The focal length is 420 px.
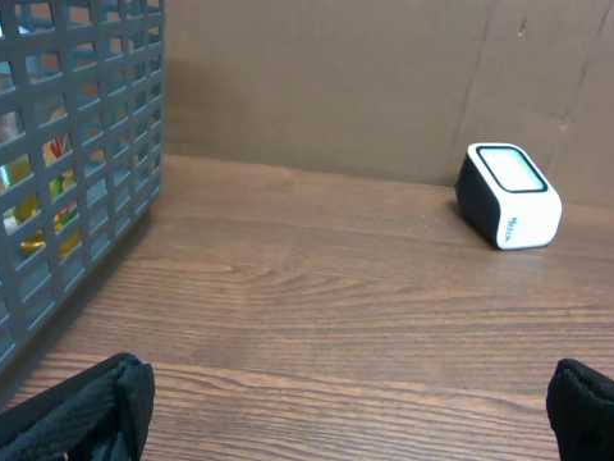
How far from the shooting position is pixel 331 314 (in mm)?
358

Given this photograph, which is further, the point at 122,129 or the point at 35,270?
the point at 122,129

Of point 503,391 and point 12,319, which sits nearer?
point 12,319

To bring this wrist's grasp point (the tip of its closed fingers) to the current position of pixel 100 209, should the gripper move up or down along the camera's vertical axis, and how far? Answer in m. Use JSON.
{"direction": "up", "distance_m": 0.049}

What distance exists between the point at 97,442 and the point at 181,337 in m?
0.250

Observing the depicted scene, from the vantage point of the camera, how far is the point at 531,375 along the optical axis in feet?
1.020

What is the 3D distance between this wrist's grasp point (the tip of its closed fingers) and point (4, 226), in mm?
206

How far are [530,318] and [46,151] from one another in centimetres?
39.9

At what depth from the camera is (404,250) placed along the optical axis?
454mm

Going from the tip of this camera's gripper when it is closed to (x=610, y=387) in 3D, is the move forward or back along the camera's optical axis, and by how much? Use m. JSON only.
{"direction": "back", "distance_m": 0.023}

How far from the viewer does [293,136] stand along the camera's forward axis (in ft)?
2.015

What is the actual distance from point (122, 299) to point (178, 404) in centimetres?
12.1

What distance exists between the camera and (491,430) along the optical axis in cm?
26.8

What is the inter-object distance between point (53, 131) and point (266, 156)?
1.326 ft

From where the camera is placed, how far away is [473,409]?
282mm

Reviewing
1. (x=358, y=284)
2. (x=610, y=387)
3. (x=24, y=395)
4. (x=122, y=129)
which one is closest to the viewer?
(x=610, y=387)

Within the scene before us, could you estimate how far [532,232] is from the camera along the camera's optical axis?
0.464m

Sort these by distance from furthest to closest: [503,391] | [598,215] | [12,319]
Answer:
1. [598,215]
2. [503,391]
3. [12,319]

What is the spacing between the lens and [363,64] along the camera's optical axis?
21.77 inches

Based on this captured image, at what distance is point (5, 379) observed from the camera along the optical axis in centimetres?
26.7

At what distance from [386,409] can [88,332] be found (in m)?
0.226

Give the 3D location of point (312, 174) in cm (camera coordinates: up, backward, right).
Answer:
(8.2, -61.2, 1.0)

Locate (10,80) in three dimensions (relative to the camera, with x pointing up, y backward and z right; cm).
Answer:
(7.4, -21.6, -14.4)

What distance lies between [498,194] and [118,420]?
17.76 inches

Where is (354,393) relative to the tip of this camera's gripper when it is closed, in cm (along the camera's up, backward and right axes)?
(-8.1, -19.5, 2.6)

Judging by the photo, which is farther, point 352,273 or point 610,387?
point 352,273

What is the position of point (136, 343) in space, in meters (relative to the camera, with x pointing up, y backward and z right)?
(-0.084, -0.318, -0.125)
